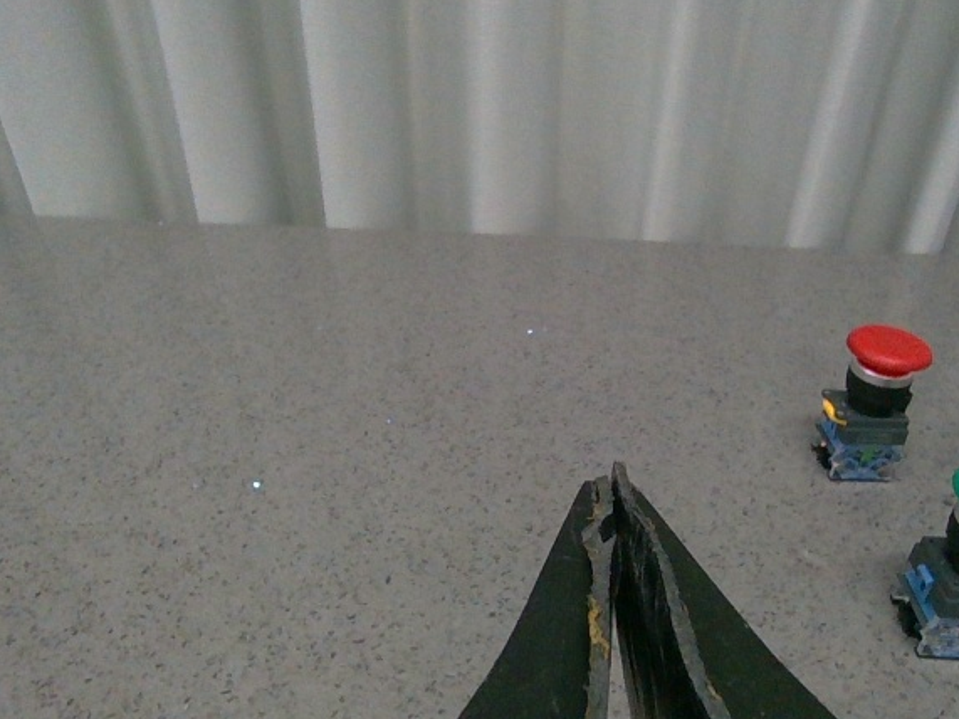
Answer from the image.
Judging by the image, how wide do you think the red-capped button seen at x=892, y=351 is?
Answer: Around 3.6 cm across.
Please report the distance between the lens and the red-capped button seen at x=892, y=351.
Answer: That's 31.5 cm.
